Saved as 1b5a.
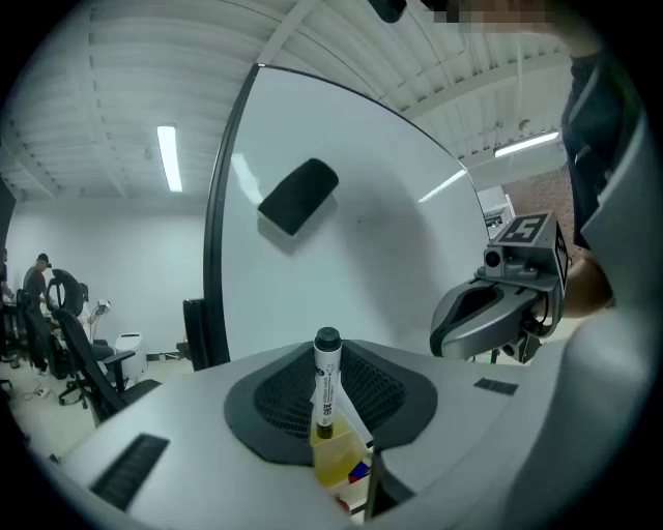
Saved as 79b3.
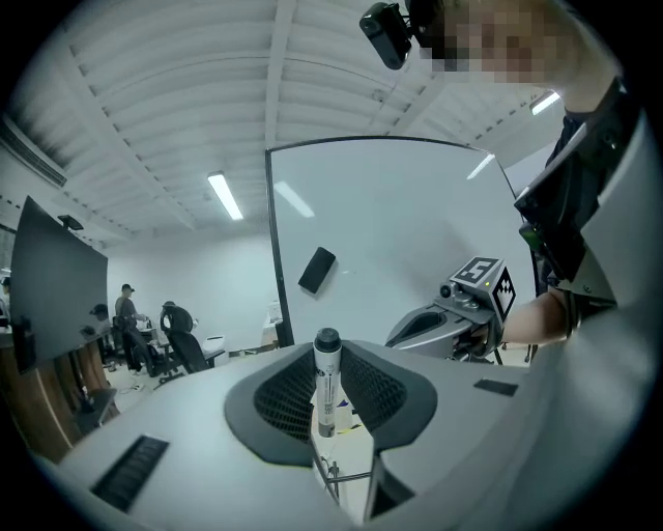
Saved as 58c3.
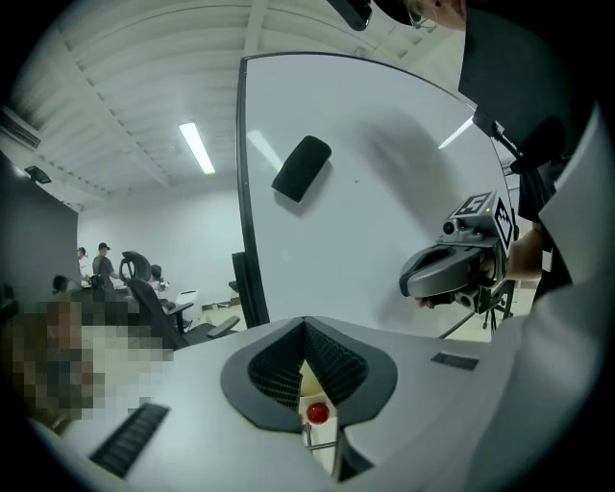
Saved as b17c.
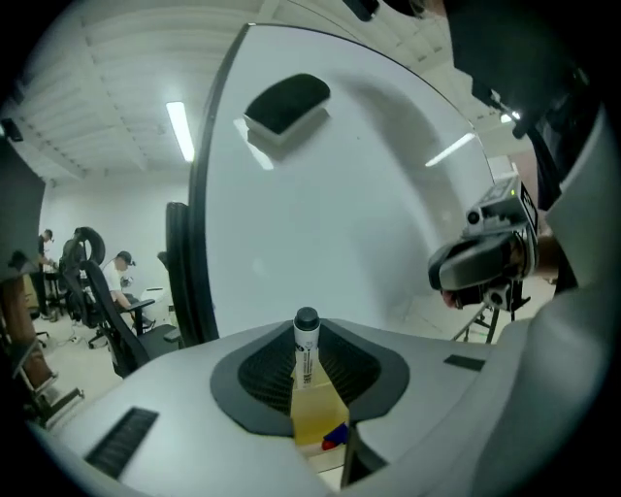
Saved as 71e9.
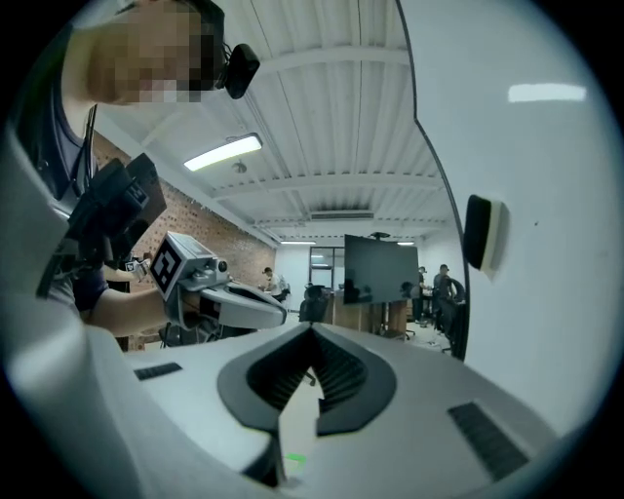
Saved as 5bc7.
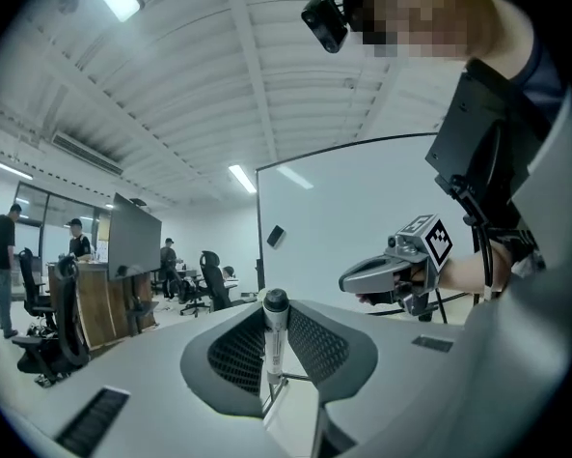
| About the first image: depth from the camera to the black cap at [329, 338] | 97 mm |
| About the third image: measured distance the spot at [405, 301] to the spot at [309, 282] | 210 mm |
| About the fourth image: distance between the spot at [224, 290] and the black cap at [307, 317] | 97 mm |
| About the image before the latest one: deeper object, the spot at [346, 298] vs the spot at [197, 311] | The spot at [346, 298] |
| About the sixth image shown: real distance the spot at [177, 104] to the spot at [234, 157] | 1406 mm |
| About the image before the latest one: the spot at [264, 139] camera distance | 1630 mm |
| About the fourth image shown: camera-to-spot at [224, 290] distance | 138 mm |
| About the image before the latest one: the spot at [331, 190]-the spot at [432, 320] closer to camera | The spot at [331, 190] |
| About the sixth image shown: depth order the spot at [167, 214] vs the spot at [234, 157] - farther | The spot at [167, 214] |
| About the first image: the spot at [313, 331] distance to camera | 188 mm |
